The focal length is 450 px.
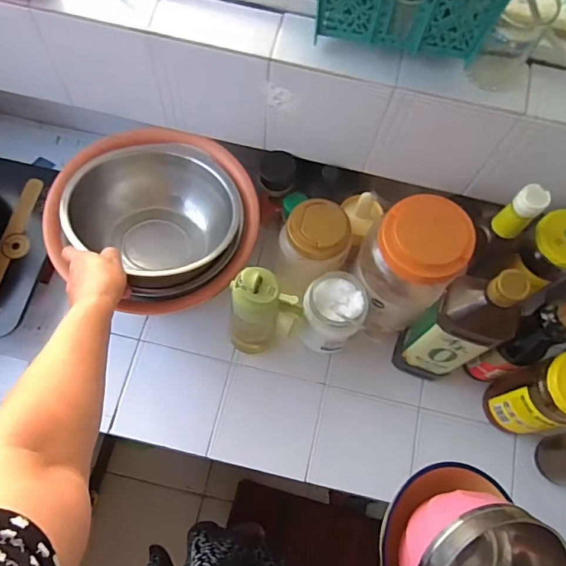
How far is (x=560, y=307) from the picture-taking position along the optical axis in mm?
547

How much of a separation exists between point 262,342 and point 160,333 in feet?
0.60

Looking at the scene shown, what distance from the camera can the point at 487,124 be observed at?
59.2cm

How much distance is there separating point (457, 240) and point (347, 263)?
6.78 inches

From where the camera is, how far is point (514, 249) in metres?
0.65

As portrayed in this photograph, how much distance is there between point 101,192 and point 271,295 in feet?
0.91

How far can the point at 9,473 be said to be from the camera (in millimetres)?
274

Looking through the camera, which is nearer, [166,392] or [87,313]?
[87,313]

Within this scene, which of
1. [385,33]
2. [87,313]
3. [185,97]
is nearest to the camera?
[87,313]

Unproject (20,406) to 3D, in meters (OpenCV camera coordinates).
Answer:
(-0.206, 0.098, 0.326)

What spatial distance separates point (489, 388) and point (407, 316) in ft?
0.58

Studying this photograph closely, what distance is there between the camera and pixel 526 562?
0.40 metres

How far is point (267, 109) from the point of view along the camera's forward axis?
25.08 inches

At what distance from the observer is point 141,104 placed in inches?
26.92

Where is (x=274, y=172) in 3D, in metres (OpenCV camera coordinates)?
(-0.016, -0.153, 0.694)

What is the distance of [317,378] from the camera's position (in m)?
0.69

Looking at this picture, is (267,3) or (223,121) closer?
(267,3)

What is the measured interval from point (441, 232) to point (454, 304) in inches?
4.10

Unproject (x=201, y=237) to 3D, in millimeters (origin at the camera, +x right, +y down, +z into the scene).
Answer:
(-129, -62, 703)

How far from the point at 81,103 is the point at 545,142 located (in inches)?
25.21

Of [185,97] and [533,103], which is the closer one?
[533,103]

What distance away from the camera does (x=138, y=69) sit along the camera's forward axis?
0.63 metres

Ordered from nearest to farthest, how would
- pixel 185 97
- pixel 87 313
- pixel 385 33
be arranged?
1. pixel 87 313
2. pixel 385 33
3. pixel 185 97
